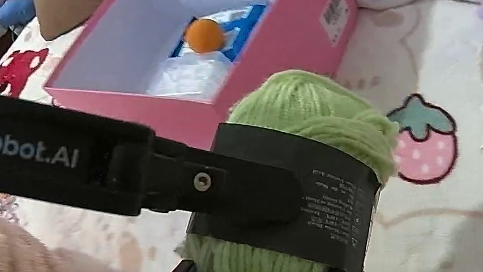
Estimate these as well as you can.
[request] The orange egg-shaped sponge at 205,36 width? Round it. Say it as you would aloud.
[reply] four centimetres
[request] depth of the pink box at 306,26
Round it. Say it as you would aloud.
[reply] thirty-three centimetres
[request] how far is the orange egg-shaped sponge at 205,36 from the pink box at 306,26 in real life
Round it. Say it as you would aloud.
[reply] fourteen centimetres
[request] Tell me the distance from the viewpoint to the orange egg-shaped sponge at 205,36. Round it. Say it as you would aloud.
[reply] forty-three centimetres
